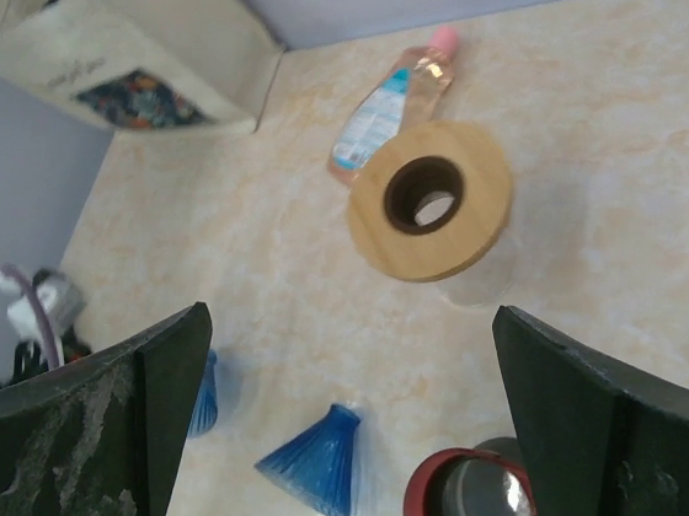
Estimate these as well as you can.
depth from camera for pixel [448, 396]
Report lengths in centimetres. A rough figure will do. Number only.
42
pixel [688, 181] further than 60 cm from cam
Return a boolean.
False
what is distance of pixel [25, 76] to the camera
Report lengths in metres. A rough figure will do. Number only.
0.65
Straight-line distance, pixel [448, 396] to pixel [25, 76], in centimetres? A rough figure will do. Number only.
67
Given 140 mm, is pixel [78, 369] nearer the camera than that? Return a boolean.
True
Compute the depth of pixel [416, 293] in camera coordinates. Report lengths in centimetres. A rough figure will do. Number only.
47
